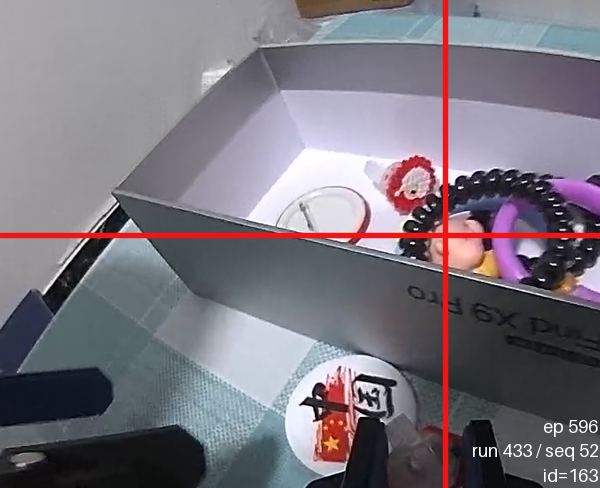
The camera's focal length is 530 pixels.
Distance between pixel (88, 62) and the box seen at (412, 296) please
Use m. ~0.971 meters
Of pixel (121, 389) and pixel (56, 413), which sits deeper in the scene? Pixel (121, 389)
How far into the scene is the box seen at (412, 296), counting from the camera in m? ~0.122 meters
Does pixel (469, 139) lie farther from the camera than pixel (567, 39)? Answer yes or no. No
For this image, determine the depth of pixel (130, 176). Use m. ~0.195 meters
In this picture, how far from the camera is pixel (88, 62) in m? ~0.910 meters
